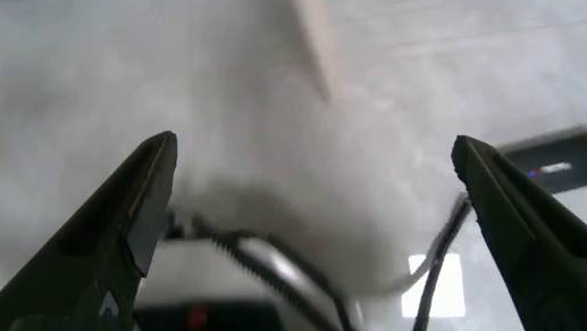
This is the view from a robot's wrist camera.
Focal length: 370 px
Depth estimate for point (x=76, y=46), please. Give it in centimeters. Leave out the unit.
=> 91.5
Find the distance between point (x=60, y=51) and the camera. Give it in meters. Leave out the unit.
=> 0.921
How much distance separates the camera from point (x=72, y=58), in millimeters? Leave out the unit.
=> 915
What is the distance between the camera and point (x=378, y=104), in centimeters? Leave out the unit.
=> 78.5
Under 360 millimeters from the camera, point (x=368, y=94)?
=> no
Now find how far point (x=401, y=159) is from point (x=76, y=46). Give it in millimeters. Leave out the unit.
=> 838
